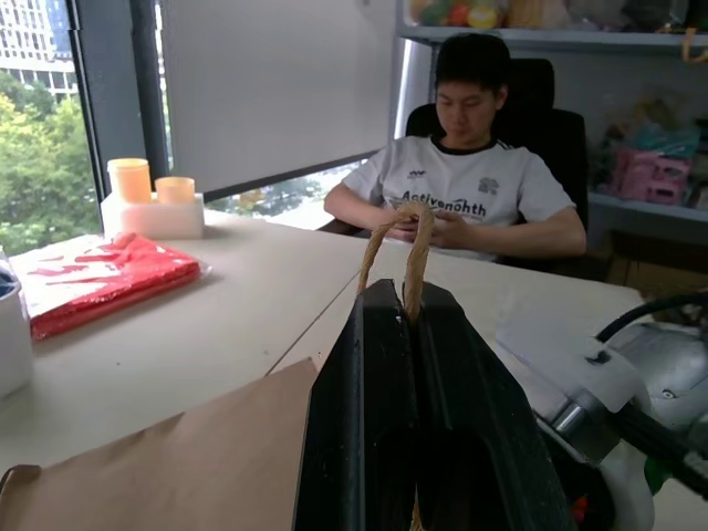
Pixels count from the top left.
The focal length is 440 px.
**Question:** What is the depth value of the person at pixel 460,177?
**Answer:** 105.6 cm or so.

**Question:** how far is it the spot at 154,237 to the spot at 198,267
**Answer:** I get 15.5 cm.

**Question:** What's the spatial distance between the spot at 238,342 and the spot at 316,395?
**Answer:** Estimated: 40.2 cm.

